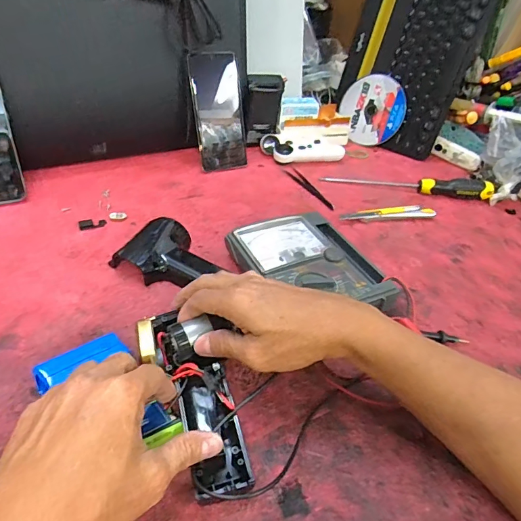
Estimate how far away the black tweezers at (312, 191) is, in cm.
60.9
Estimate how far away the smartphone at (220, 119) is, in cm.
61.3
